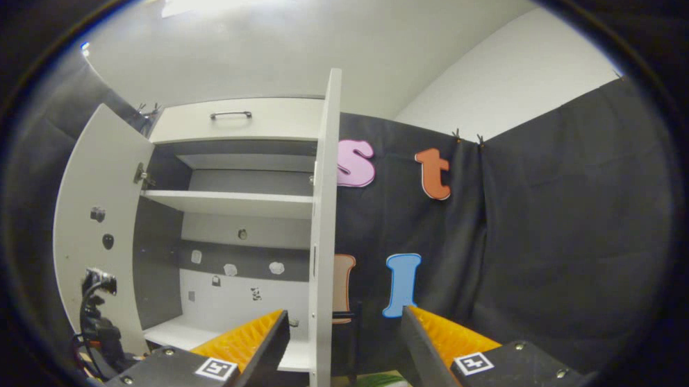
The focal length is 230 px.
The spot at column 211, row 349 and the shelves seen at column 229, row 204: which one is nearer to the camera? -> Comparing the spot at column 211, row 349 and the shelves seen at column 229, row 204, the smaller distance from the camera belongs to the spot at column 211, row 349.
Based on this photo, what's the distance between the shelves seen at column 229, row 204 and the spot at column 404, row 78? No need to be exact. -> The actual distance between the shelves seen at column 229, row 204 and the spot at column 404, row 78 is close to 2091 millimeters.
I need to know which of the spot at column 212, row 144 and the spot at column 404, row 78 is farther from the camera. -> From the camera's viewpoint, the farther of the spot at column 212, row 144 and the spot at column 404, row 78 is the spot at column 404, row 78.
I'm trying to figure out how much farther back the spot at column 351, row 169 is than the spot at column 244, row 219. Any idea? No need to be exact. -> The offset in depth of the spot at column 351, row 169 relative to the spot at column 244, row 219 is 166 millimeters.
